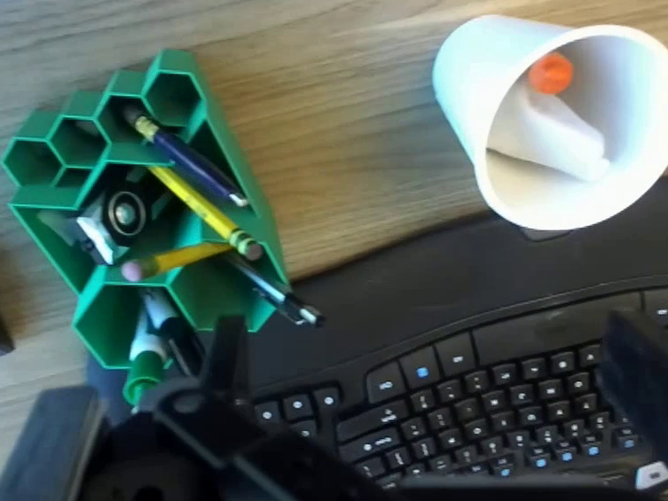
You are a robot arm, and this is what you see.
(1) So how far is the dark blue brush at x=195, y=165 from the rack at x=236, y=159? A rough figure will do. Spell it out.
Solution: forty millimetres
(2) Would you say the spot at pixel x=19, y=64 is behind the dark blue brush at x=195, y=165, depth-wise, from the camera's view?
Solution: yes
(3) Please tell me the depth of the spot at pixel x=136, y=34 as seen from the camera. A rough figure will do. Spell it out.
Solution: three hundred twenty-six millimetres
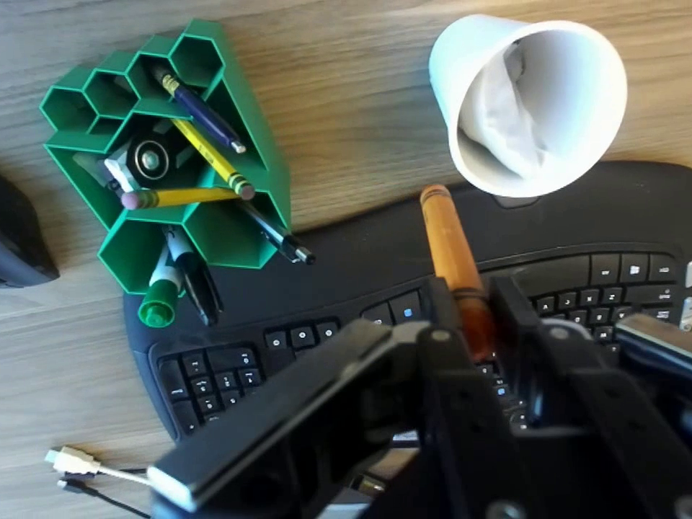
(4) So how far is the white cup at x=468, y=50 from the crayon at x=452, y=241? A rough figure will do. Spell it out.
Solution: one hundred twenty-eight millimetres
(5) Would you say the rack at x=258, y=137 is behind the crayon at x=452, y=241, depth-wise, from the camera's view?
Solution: yes
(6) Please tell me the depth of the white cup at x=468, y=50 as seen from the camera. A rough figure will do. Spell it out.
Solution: two hundred sixty-one millimetres
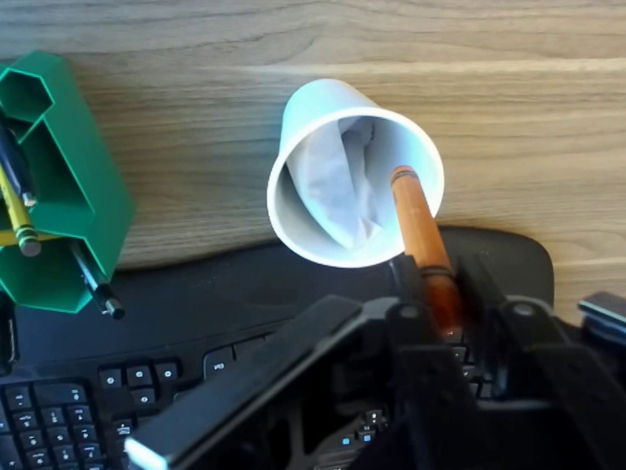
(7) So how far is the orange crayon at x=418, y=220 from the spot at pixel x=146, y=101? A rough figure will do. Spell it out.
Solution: two hundred eleven millimetres
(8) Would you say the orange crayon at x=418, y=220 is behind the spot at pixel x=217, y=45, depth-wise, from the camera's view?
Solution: no
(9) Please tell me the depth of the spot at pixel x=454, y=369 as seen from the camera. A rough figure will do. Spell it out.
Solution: ninety-six millimetres
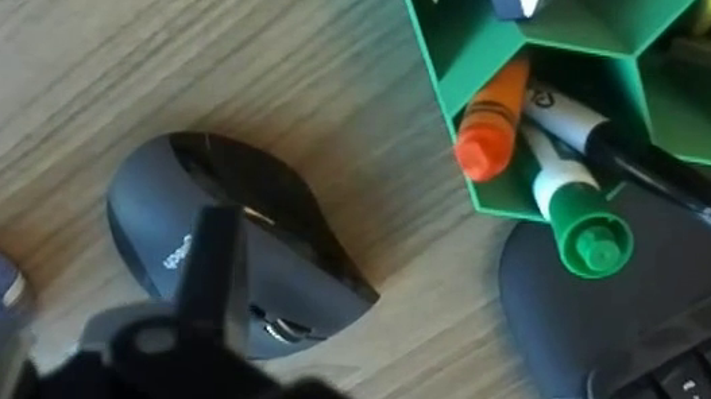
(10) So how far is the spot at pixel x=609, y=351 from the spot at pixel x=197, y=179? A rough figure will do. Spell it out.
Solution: one hundred sixty-two millimetres
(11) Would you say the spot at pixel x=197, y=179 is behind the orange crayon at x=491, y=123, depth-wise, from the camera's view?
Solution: yes
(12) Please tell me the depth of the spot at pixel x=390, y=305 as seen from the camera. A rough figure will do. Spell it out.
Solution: three hundred eighty-nine millimetres
